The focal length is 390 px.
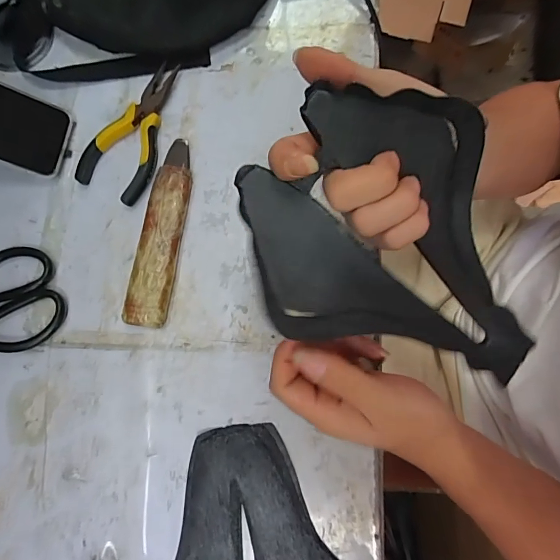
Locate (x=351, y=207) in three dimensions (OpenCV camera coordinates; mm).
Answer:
(43, -43, 235)

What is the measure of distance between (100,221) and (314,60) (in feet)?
0.892

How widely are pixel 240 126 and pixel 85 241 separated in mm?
200

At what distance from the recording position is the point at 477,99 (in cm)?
115.2

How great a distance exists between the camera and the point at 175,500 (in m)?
0.353

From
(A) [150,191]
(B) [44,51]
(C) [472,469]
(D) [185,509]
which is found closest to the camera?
(C) [472,469]

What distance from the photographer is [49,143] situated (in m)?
0.397

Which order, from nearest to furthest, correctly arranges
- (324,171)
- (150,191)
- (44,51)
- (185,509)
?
1. (324,171)
2. (185,509)
3. (150,191)
4. (44,51)

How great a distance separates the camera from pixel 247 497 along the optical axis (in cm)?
34.6

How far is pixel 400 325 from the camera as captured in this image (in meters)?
0.270

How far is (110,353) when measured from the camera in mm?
377

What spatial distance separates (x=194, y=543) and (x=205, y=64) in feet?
1.543

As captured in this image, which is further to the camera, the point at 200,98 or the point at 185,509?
the point at 200,98

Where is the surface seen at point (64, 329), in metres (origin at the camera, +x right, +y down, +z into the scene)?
(-0.209, 0.048, 0.383)

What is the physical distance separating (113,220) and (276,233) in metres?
0.227

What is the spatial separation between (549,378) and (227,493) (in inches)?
12.85

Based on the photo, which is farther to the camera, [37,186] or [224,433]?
[37,186]

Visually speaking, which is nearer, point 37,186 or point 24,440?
point 24,440

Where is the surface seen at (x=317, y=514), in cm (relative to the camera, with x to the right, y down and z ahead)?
(3.4, 20.8, 35.0)

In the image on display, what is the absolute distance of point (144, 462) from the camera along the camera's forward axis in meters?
0.359

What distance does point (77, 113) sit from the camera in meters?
0.422

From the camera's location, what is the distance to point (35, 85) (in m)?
0.424

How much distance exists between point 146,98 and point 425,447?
1.348 feet
